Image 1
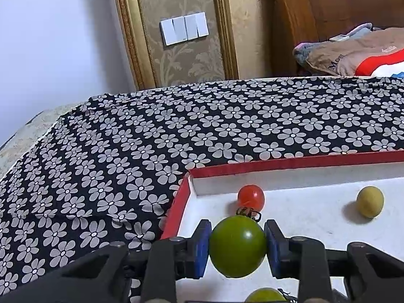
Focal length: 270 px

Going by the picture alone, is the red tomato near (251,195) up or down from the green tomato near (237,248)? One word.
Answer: up
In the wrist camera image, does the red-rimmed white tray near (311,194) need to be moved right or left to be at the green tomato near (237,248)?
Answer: left
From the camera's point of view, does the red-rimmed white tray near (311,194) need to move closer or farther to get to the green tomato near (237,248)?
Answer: closer
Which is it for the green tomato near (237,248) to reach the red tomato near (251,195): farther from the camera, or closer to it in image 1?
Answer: farther
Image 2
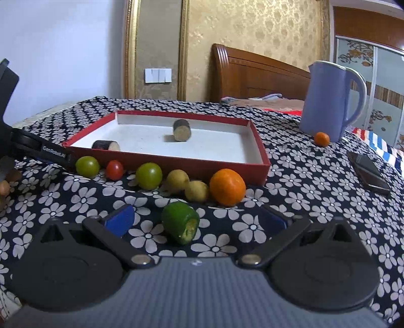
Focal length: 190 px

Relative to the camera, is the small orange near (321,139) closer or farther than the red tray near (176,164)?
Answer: farther
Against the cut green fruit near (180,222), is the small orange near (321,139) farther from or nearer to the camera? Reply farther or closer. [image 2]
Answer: farther
